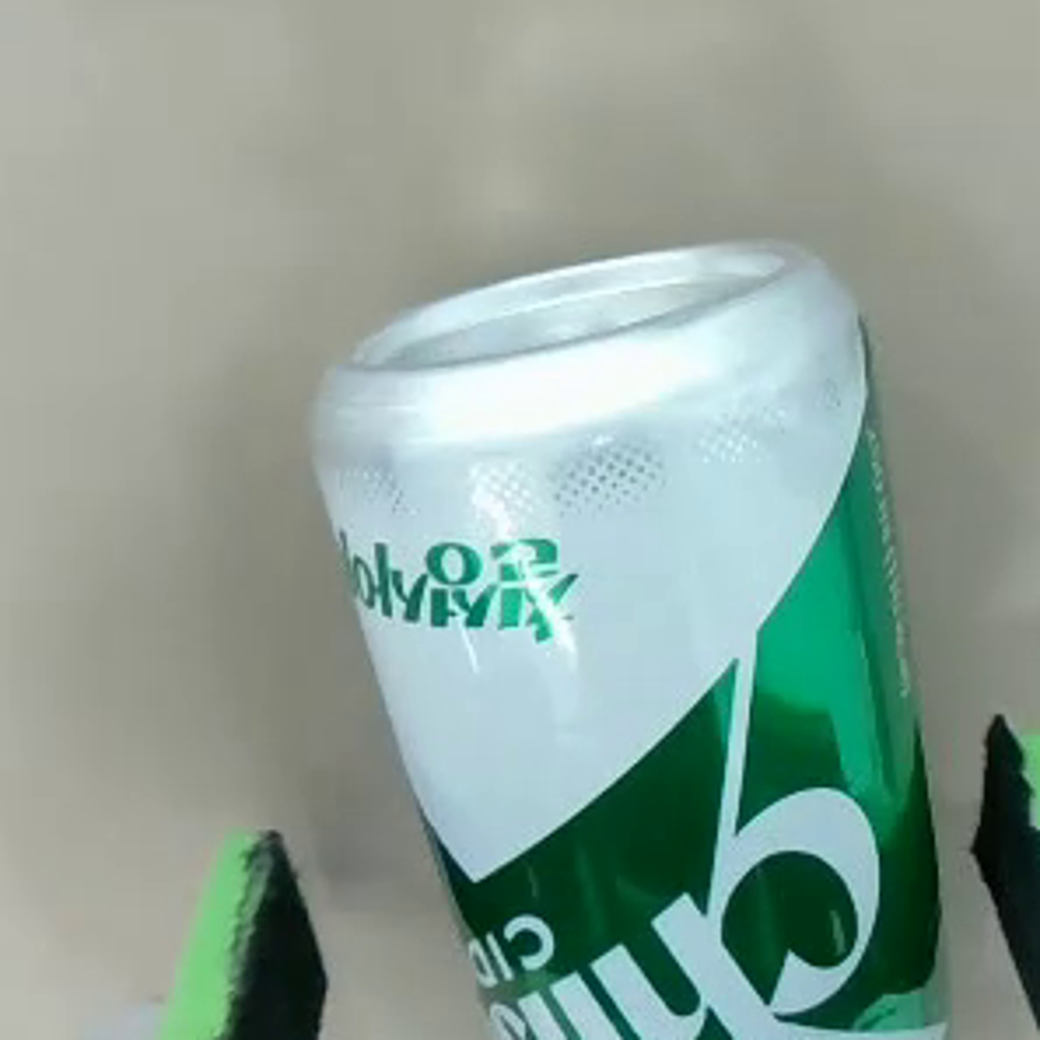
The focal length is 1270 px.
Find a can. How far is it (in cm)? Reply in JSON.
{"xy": [649, 821], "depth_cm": 10.1}
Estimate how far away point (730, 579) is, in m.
0.097
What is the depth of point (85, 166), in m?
0.134
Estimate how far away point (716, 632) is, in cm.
9.7
